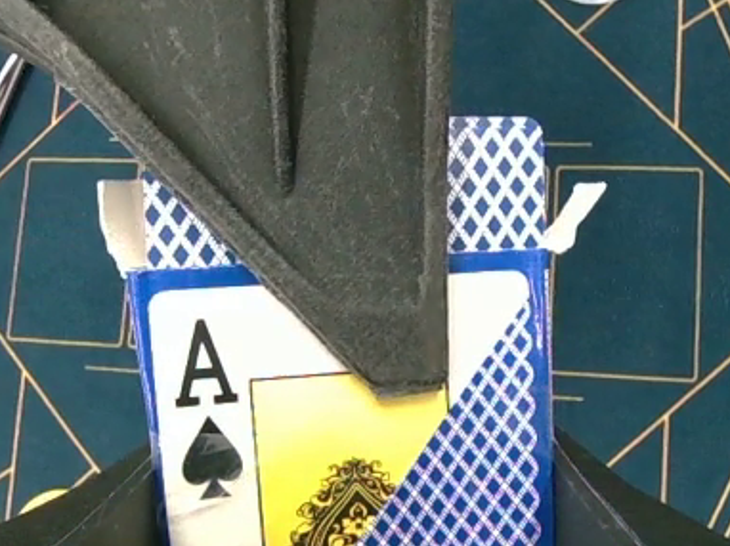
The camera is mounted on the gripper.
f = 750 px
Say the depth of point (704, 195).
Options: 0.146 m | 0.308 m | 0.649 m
0.308 m
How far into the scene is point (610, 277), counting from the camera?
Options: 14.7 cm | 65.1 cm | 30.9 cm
30.9 cm
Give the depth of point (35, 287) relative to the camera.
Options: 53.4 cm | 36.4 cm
36.4 cm
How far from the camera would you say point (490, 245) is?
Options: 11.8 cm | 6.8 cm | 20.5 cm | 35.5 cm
11.8 cm
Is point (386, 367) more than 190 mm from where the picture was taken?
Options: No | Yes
No
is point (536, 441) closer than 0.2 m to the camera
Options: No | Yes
Yes
